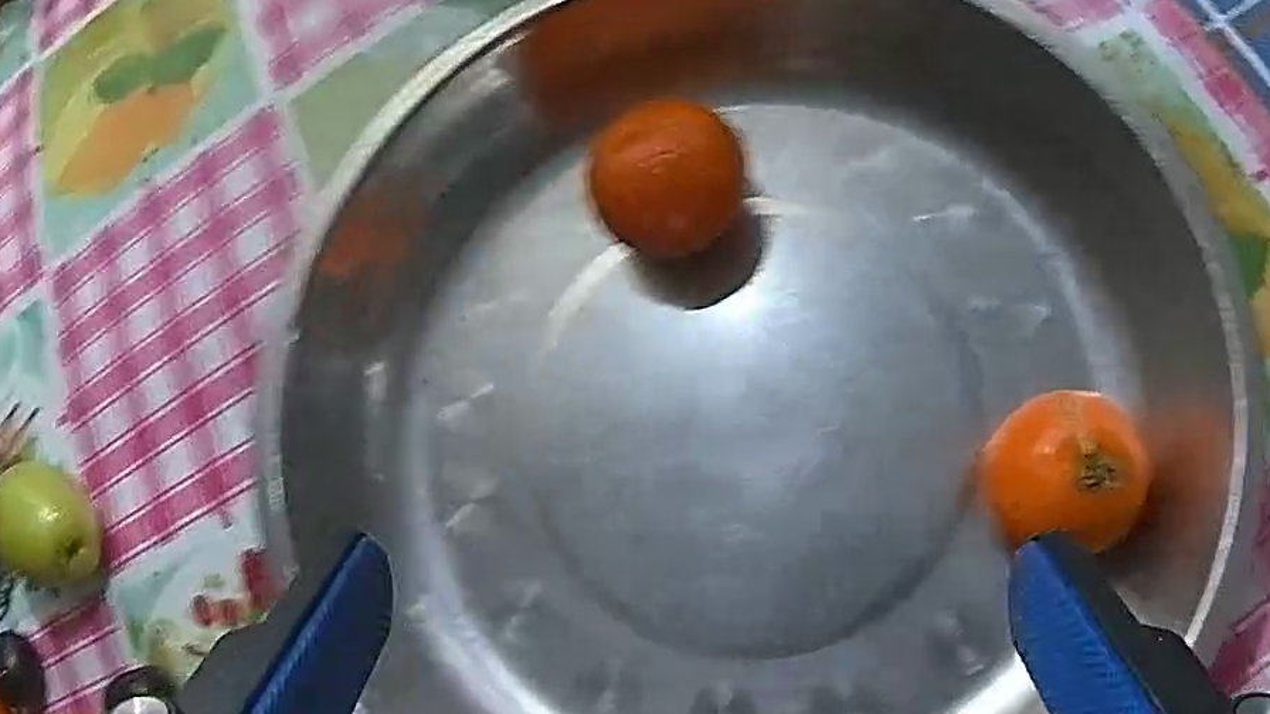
The round metal plate seen at (700, 670) stays where it is. Does the tangerine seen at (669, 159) need to move up or down in the image to get there? -> down
Is the width of the tangerine too great for fingers that open to 5cm? (yes/no) -> no
